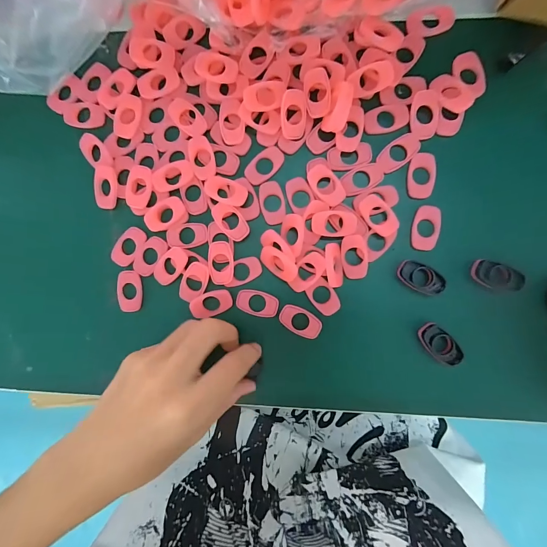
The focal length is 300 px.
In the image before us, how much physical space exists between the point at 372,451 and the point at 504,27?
39.7 centimetres

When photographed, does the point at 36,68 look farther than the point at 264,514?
No

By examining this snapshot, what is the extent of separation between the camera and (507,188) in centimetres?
24.6

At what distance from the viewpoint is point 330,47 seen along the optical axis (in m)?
0.220

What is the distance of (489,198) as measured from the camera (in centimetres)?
25.3

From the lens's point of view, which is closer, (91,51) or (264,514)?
(91,51)

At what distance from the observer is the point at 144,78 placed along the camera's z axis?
0.228 metres

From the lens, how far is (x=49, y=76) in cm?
22.8

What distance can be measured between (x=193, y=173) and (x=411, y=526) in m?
0.322

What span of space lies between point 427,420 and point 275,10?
42.7cm

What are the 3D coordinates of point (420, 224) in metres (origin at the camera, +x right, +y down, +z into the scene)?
(0.108, -0.036, 0.225)

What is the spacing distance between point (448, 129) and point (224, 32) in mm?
175

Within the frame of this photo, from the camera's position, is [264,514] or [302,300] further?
[264,514]

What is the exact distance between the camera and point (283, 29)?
8.74 inches

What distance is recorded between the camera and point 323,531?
0.267 m

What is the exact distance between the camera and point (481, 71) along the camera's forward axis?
0.219 metres

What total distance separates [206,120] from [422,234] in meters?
0.183

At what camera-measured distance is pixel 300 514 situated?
28.4cm

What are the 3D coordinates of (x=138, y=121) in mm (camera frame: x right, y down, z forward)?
(-105, -118, 232)

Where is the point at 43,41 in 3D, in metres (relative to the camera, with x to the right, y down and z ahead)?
(-0.167, -0.168, 0.214)

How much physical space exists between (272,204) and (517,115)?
19.2 centimetres
